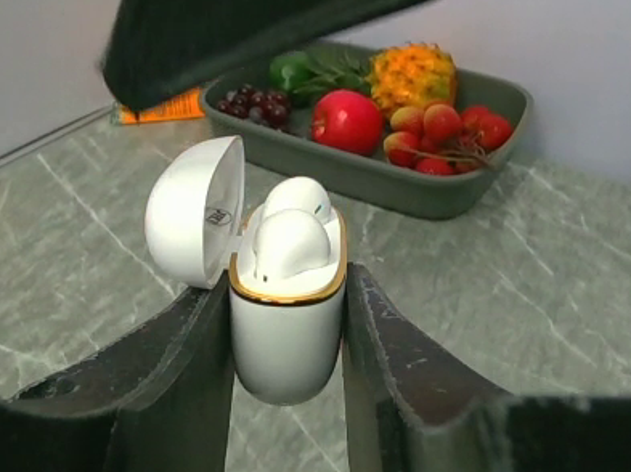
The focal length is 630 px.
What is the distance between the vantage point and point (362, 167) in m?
0.61

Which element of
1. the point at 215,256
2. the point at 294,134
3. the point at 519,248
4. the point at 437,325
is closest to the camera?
the point at 215,256

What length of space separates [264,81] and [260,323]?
2.338 ft

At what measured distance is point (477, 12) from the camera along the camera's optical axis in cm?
73.2

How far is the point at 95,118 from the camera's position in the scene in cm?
80.2

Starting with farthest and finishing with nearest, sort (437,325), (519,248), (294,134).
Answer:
(294,134) > (519,248) > (437,325)

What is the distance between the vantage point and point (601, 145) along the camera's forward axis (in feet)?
2.40

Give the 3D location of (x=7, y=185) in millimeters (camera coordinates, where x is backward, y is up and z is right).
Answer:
(-682, 55, -336)

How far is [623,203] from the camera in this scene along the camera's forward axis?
2.167ft

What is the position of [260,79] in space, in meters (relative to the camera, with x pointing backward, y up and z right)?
(-0.792, 0.199, -0.069)

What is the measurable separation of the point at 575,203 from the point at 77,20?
619mm

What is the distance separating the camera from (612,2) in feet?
2.12

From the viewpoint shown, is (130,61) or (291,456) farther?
(291,456)

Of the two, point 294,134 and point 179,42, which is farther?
point 294,134

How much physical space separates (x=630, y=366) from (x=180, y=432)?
19.20 inches

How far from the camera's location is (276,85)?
787 mm

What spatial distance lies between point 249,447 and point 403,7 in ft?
1.22

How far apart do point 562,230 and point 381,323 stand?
1.871ft

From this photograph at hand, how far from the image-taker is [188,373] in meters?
0.09

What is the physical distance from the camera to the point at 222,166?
13.0 cm

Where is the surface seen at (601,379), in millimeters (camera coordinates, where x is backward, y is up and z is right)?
(-481, -109, 218)

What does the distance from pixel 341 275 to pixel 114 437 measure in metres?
0.07

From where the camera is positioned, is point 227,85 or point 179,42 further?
point 227,85
